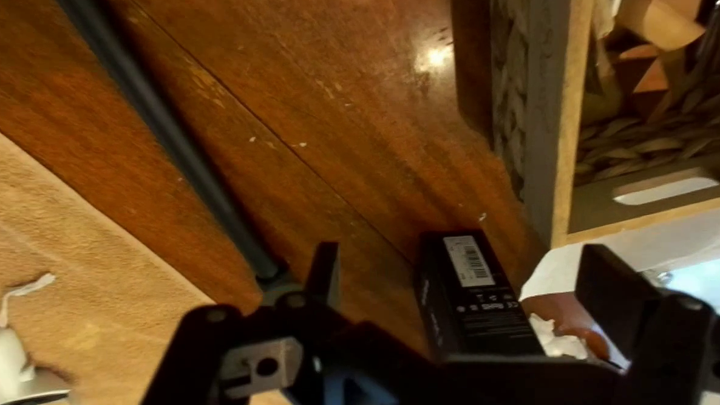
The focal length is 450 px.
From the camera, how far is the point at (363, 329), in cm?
9.6 cm

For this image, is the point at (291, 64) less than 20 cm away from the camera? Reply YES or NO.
NO

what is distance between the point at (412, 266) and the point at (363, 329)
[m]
0.384 m

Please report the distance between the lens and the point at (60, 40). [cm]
29.7 cm

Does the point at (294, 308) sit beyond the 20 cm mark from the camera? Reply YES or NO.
NO

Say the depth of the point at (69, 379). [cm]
50.4 cm

